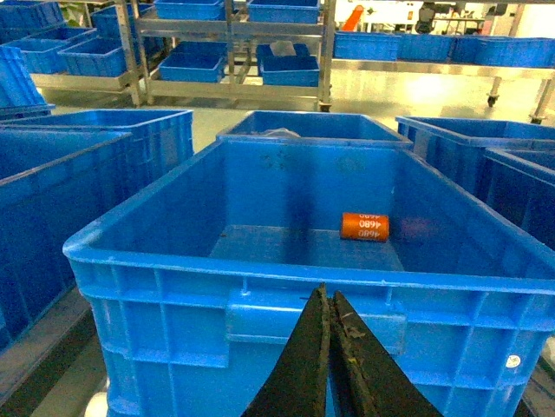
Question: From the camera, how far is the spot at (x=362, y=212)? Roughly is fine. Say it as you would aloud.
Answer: sixty-two centimetres

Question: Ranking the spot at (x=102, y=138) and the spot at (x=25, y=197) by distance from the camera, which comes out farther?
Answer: the spot at (x=102, y=138)

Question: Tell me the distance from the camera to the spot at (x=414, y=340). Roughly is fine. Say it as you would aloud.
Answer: twenty-two centimetres

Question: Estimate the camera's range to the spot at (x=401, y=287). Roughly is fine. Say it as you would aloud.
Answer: twenty centimetres

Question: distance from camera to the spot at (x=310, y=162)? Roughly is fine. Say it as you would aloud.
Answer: fifty-nine centimetres

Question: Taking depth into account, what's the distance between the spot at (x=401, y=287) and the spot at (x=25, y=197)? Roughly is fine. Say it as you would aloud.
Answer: thirty-eight centimetres

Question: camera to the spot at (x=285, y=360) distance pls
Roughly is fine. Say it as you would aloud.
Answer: seven centimetres

